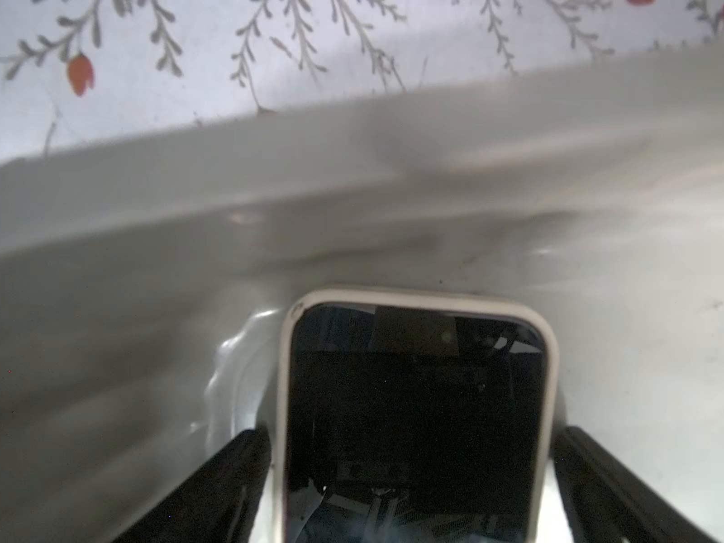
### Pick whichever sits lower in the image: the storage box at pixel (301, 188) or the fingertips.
the fingertips

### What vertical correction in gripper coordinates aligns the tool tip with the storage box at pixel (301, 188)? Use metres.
up: 0.067

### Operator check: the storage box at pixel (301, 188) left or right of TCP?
left

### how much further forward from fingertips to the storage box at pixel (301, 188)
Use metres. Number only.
0.030

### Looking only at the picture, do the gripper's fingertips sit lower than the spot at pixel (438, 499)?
no

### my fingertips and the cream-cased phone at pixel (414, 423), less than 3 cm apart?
yes

